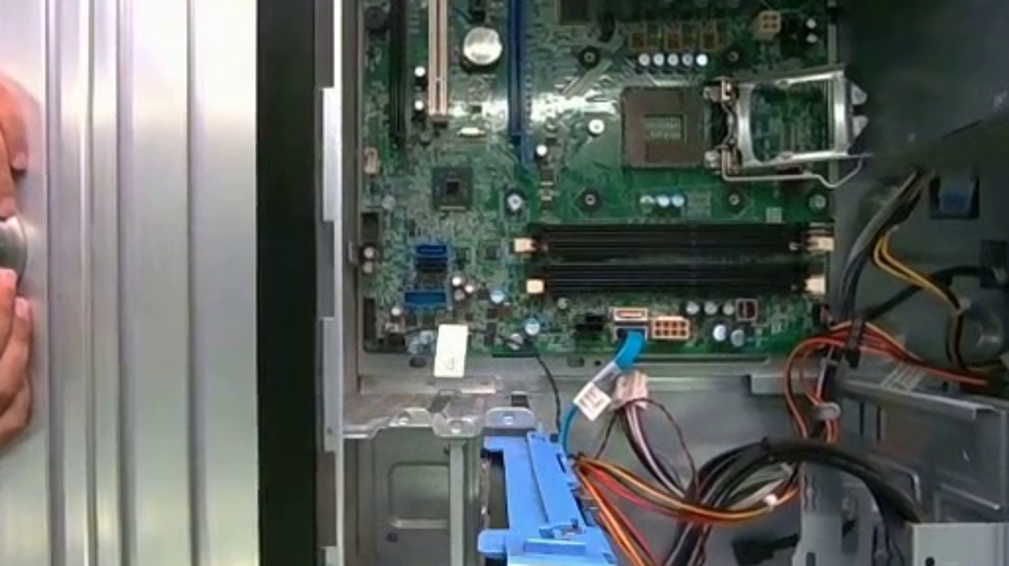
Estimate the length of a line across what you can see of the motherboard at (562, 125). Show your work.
Physical size ≈ 24.1 cm
Opposite edges: (363, 123), (831, 128)
Size in the image = √((831 - 363)² + (128 - 123)²) = 468 px
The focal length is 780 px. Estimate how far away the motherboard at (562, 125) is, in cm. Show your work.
Distance from the camera = focal length × physical size / size in the image = 780 × 24.1 / 468 = 40.2 cm
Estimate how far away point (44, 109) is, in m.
0.430
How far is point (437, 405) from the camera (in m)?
0.344
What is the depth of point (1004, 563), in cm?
25.7
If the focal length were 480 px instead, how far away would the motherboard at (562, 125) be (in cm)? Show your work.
Distance from the camera = focal length × physical size / size in the image = 480 × 24.1 / 468 = 24.7 cm
